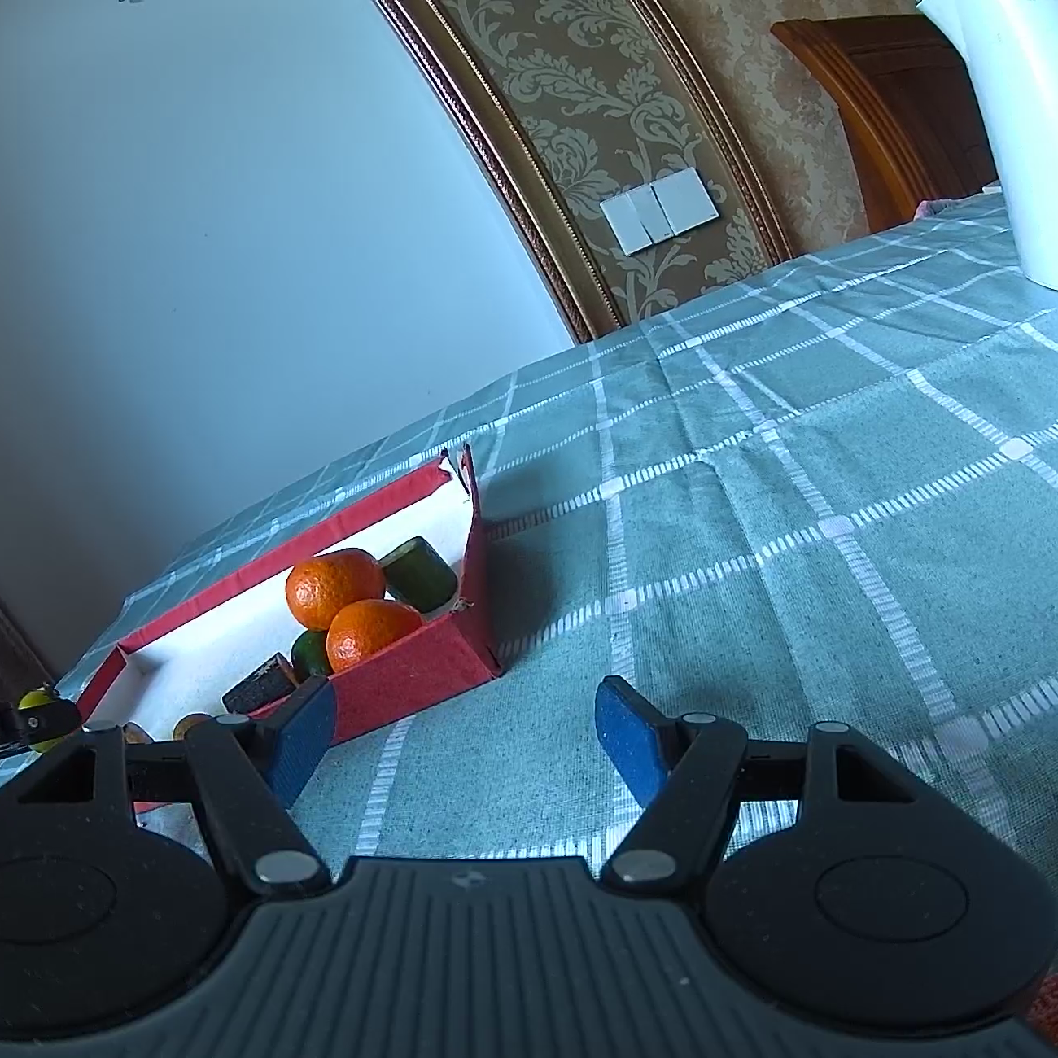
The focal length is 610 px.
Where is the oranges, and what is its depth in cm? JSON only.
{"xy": [334, 588], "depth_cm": 25.8}
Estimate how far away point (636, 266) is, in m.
0.801
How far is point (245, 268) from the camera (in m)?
0.832
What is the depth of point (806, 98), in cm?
73.3
